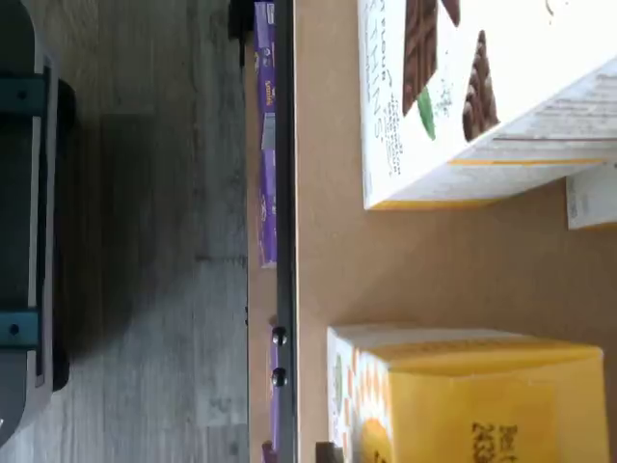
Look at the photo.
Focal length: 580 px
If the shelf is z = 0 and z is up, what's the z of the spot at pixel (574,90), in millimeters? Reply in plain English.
Its height is 152 millimetres.

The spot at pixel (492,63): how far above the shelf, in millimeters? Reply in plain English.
Its height is 131 millimetres.

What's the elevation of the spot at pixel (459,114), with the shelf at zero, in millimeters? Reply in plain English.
Its height is 111 millimetres.

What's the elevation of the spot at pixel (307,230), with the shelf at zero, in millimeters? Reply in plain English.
Its height is 0 millimetres.

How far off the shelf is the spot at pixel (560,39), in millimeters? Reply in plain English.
Its height is 155 millimetres.

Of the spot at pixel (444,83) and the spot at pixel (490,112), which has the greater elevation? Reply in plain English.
It's the spot at pixel (490,112).

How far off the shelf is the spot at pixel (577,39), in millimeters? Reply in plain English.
Its height is 160 millimetres.

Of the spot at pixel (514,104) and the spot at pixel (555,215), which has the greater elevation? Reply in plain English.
It's the spot at pixel (514,104).

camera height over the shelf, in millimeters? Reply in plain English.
The camera is at 246 millimetres.

